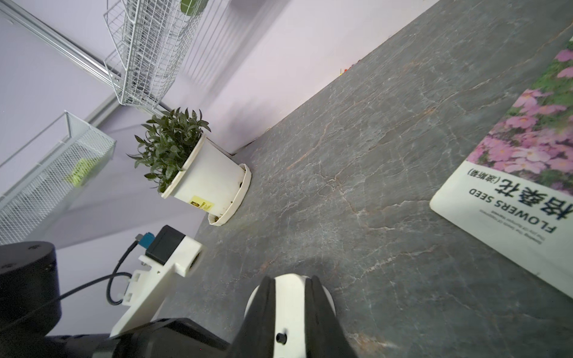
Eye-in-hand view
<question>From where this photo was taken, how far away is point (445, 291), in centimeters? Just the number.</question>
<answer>13.4</answer>
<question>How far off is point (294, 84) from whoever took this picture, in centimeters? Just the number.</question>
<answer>49.0</answer>
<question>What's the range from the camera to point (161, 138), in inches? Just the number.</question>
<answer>16.3</answer>
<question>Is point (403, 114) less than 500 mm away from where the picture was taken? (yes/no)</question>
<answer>yes</answer>
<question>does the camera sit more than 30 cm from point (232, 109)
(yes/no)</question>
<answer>yes</answer>
